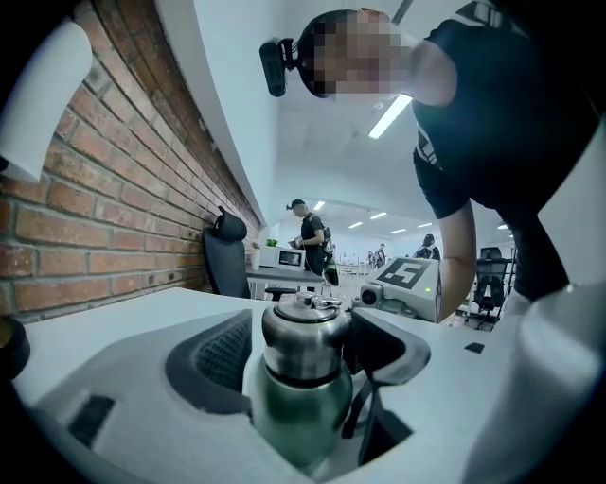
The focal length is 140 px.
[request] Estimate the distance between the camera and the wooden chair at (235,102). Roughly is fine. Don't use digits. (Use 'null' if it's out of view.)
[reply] null
[request] How do the spot at (400,146) and the spot at (349,233) compare, which is closer to the camera?
[reply] the spot at (400,146)
[request] Give me the depth of the spot at (341,166). Roughly is fine. Don't use digits.
[reply] two hundred eighty-six centimetres
[request] Locate an office chair with one point. (Use 'null' if it's out of view.)
[reply] (225,258)
